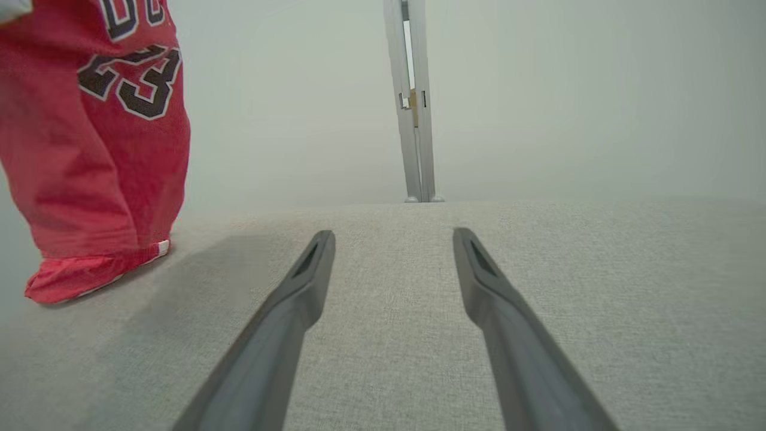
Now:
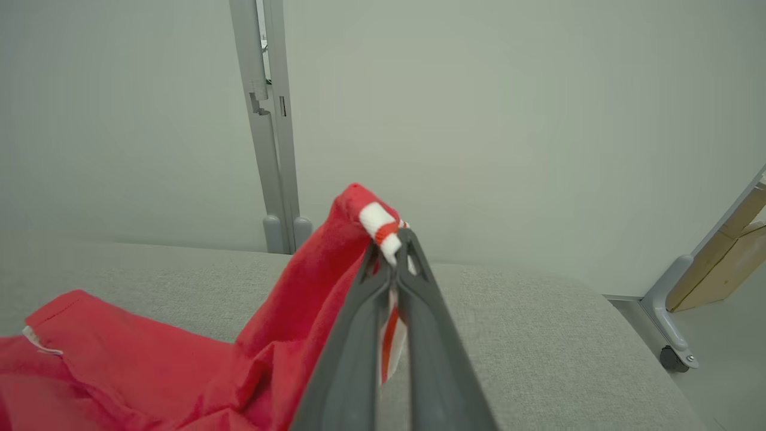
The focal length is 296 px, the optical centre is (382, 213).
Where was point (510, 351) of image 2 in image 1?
[684, 236]
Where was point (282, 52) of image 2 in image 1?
[424, 57]
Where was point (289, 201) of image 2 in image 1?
[427, 182]
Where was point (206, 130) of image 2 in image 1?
[364, 130]
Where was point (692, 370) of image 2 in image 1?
out of view
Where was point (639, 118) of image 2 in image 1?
out of view
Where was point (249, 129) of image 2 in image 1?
[397, 123]
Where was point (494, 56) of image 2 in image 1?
[611, 18]
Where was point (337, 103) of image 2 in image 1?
[468, 88]
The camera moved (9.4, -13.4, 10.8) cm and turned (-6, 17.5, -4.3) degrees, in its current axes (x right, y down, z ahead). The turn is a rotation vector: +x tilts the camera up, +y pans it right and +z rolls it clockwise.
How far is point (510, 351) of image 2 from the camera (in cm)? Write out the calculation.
Match in image 1: (684, 236)
Lens distortion: too large to triangulate
Depth ≈ 30.4 cm
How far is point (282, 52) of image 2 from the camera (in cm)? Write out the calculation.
Match in image 1: (424, 57)
Lens distortion: small
Without the rotation = (424, 57) rotated by (6, -17.5, 4.3) degrees = (346, 16)
Disparity in x = 346 − 282 = 64 px
Pixels from centre = 346 − 382 = -36 px
Depth = (focal length × move right − pixels from centre × move ahead) ÷ disparity = (296 × 9.4 − (-36) × 10.8) ÷ 64 = (2782.4 − (-388.8)) ÷ 64 = 3171.2 ÷ 64 = 49.5 cm
